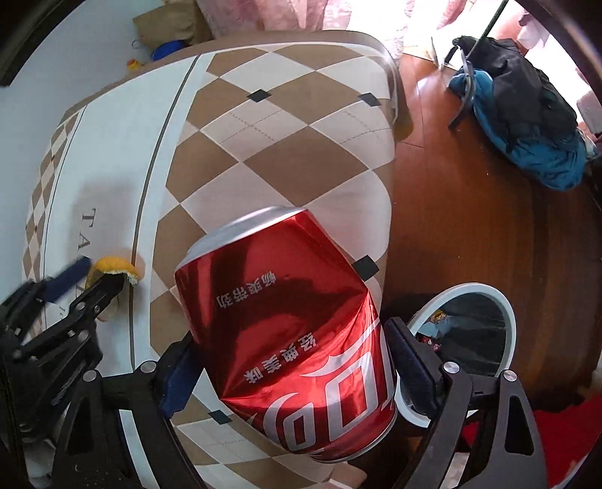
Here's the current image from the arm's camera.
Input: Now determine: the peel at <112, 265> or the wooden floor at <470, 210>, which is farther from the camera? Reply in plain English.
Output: Between the peel at <112, 265> and the wooden floor at <470, 210>, the object deeper in the scene is the wooden floor.
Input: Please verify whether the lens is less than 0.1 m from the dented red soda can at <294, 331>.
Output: Yes
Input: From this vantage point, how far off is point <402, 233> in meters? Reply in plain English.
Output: The distance between the lens and point <402, 233> is 0.553 m.
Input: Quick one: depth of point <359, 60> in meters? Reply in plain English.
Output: Point <359, 60> lies at roughly 0.138 m from the camera.
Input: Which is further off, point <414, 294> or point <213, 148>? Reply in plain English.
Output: Comparing point <213, 148> and point <414, 294>, the more distant object is point <414, 294>.
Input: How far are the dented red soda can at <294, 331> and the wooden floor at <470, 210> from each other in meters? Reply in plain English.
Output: From the dented red soda can at <294, 331> to the wooden floor at <470, 210> it is 0.690 m.
